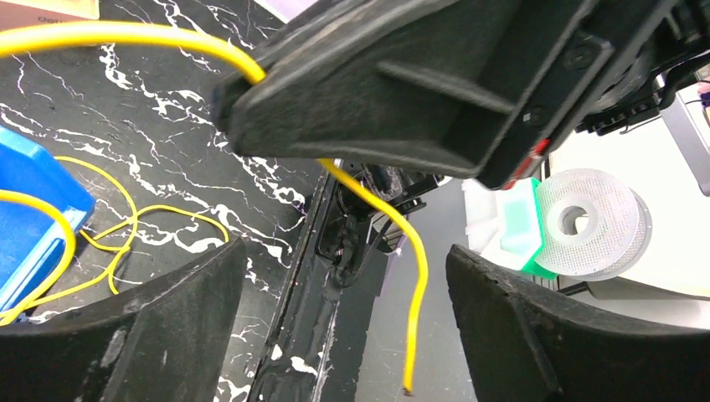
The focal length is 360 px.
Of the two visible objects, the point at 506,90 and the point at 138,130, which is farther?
the point at 138,130

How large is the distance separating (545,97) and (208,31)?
0.489 meters

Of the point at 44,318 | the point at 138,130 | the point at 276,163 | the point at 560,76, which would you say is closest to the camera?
the point at 560,76

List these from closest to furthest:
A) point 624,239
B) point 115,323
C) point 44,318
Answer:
1. point 115,323
2. point 44,318
3. point 624,239

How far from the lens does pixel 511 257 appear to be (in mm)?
657

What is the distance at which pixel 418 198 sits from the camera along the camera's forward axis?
0.425m

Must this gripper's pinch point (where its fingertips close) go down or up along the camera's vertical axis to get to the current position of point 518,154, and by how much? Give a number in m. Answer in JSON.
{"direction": "up", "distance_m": 0.033}

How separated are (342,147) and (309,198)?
1.320 feet

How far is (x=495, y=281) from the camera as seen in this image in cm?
9.8

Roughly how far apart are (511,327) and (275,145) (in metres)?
0.070

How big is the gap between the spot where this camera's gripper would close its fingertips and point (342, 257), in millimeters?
329

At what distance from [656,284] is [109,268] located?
1.972m

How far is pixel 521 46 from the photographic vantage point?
3.98 inches

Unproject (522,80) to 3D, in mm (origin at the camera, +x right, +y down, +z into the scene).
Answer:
(50, -35, 103)

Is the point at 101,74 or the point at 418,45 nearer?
the point at 418,45

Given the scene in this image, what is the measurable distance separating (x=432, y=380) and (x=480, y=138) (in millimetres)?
487

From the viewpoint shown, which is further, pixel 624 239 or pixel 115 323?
pixel 624 239

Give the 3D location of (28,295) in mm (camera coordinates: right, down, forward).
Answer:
(-239, 68, 267)

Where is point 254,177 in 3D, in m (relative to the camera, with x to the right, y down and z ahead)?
(-0.117, -0.033, 0.449)

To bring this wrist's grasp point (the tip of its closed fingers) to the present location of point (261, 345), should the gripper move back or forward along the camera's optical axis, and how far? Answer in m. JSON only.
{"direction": "forward", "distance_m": 0.240}

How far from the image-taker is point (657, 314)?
1614mm

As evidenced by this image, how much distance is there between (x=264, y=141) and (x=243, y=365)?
36.0cm

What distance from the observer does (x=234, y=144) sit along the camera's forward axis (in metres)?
0.072

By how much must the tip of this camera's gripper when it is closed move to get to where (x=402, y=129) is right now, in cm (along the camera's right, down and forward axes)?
(1.7, -3.9, -4.8)

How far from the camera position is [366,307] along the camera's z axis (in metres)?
0.484

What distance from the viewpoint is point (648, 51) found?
0.519 feet

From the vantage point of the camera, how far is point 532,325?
77 millimetres
